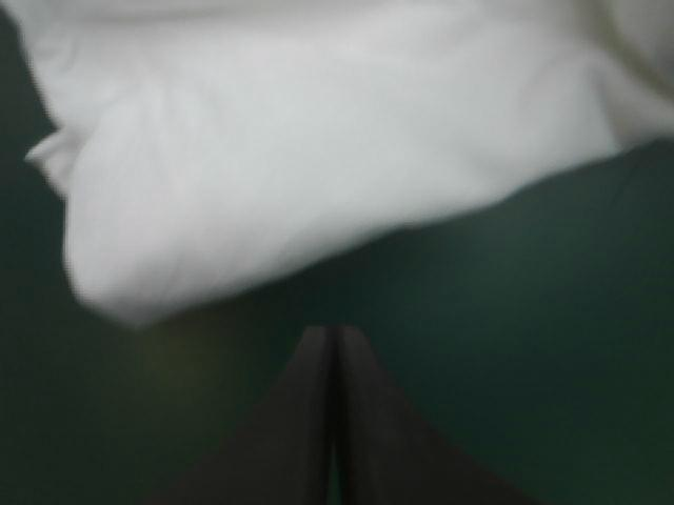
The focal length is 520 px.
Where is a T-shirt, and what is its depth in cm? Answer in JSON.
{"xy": [317, 158], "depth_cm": 22.0}
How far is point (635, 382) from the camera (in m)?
0.226
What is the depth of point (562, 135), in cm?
21.5
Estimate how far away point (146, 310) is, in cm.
23.2
